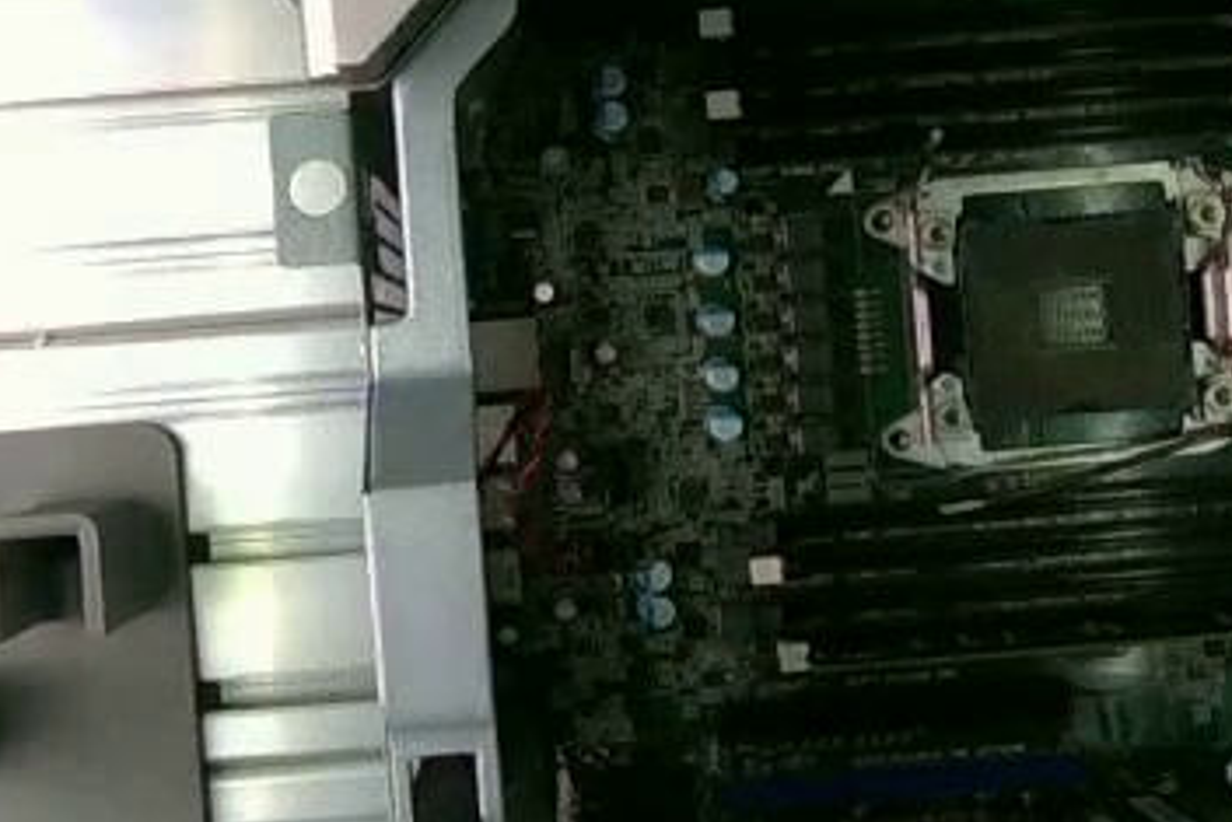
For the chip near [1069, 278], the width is 5.8 cm.
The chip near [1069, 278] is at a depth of 35.2 cm.
